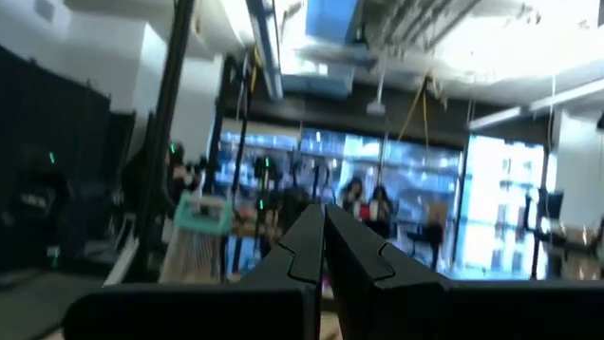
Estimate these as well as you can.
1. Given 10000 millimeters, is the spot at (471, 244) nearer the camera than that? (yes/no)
Yes
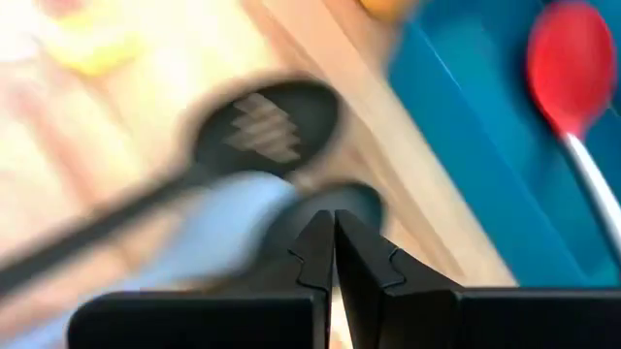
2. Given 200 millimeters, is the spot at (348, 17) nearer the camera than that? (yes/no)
No
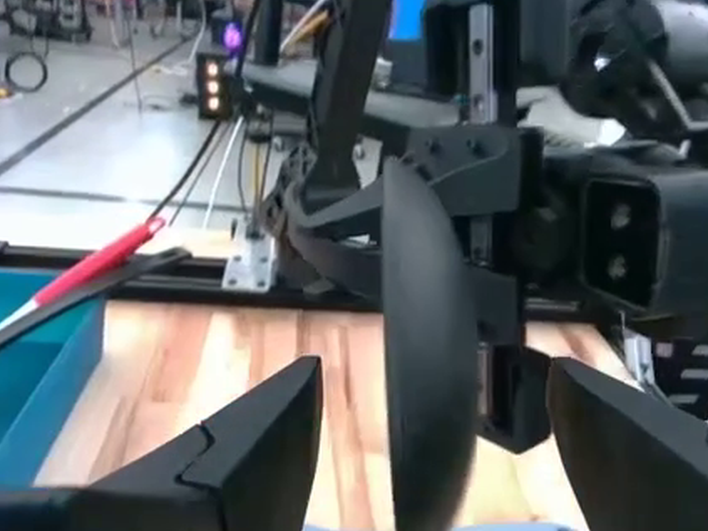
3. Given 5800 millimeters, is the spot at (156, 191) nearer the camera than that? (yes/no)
Yes
